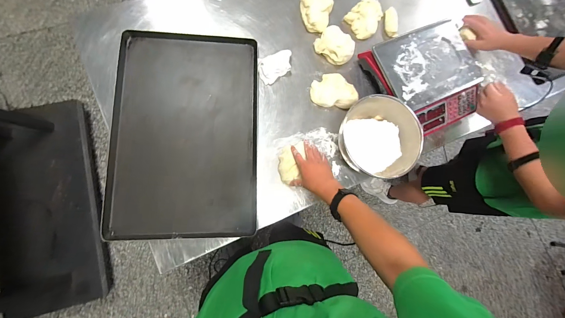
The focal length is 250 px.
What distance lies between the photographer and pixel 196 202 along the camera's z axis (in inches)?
27.10

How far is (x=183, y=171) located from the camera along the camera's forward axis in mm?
696

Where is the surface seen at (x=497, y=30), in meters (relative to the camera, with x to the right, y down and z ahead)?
(0.707, -0.422, 0.808)

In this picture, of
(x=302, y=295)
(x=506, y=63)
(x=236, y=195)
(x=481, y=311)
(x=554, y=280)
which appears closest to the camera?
(x=481, y=311)

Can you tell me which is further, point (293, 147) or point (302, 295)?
point (293, 147)

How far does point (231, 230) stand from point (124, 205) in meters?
0.289

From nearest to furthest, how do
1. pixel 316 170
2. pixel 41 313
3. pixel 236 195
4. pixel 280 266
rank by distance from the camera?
pixel 280 266 → pixel 316 170 → pixel 236 195 → pixel 41 313

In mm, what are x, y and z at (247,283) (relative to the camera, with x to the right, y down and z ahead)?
(-62, 224, 442)

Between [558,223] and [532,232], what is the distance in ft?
0.634

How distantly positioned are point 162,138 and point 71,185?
847 mm

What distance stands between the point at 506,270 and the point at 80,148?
2.541 meters

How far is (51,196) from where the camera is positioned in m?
1.136

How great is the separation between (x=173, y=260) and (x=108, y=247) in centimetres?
89.0

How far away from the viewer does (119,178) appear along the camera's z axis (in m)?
0.658

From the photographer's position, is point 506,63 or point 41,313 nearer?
point 506,63

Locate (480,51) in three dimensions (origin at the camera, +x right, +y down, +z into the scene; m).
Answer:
(0.680, -0.371, 0.843)

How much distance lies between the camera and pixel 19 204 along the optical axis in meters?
1.084

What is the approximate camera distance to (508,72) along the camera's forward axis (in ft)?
2.783

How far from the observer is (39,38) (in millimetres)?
1373

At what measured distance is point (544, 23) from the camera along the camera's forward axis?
0.882 m

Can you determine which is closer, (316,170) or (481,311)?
(481,311)

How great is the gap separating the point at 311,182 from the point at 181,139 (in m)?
0.392

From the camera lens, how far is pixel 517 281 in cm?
152.8
